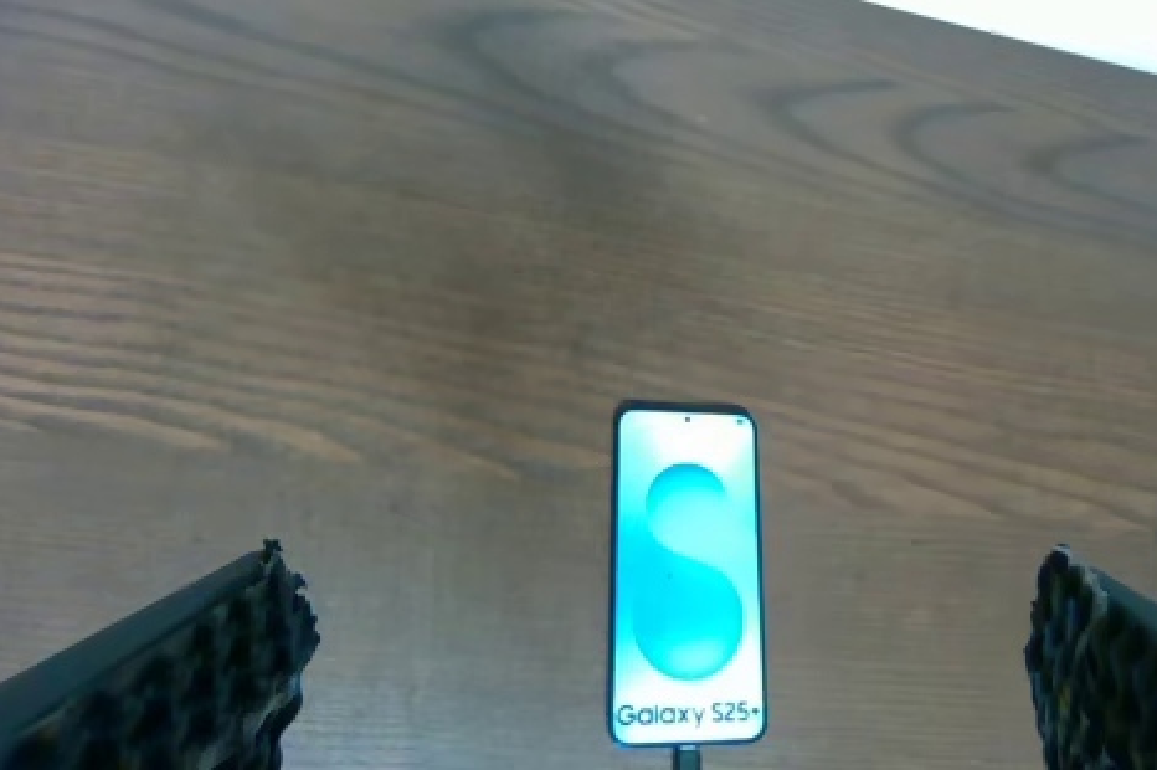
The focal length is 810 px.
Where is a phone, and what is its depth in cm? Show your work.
Position in the image: (686, 679)
Edges: (612, 573), (760, 573)
Size in pixels = 760 − 612 = 148 px
True size ≈ 7.5 cm
Depth = focal length × true size / size in pixels = 810 × 7.5 / 148 = 41.0 cm
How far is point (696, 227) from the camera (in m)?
0.47
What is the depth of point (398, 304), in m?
0.41
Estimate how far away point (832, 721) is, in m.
0.40
